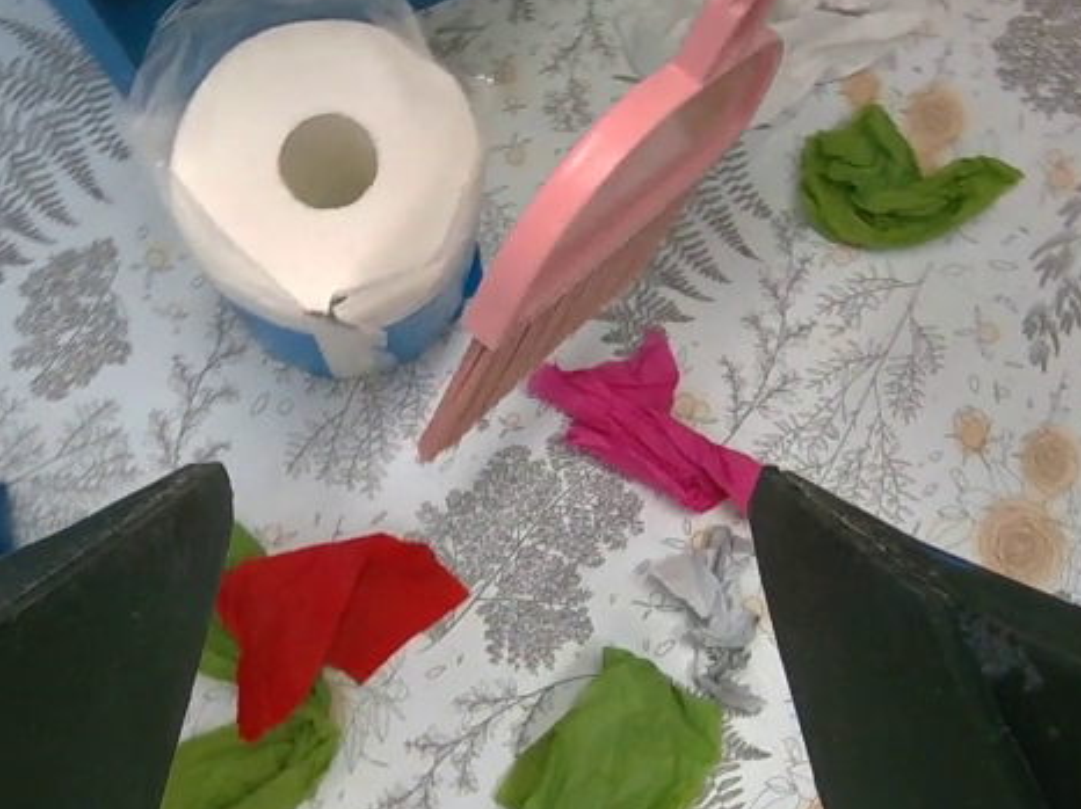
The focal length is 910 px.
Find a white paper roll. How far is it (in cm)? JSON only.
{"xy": [328, 144], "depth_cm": 31.9}
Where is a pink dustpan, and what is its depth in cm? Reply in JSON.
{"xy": [597, 221], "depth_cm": 19.8}
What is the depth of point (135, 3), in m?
0.417
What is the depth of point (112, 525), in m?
0.113
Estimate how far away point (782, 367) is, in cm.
41.6
